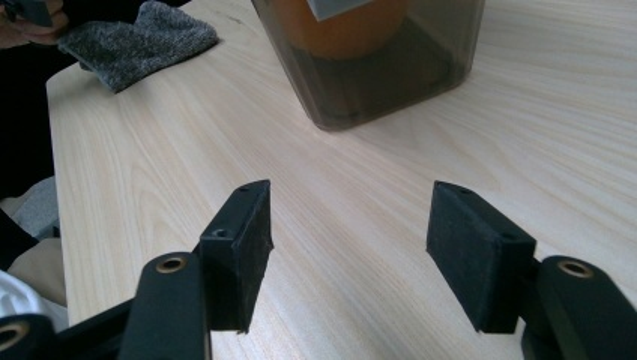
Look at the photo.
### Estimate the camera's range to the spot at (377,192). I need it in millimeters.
Depth: 195 millimeters.

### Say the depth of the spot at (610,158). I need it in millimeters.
It's roughly 169 millimeters from the lens.

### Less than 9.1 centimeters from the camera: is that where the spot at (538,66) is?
no

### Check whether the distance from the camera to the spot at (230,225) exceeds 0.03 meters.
yes

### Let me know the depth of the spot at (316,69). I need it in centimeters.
The camera is 19.3 centimeters from the spot at (316,69).

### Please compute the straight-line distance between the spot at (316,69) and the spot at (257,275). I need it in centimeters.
The distance is about 14.2 centimeters.

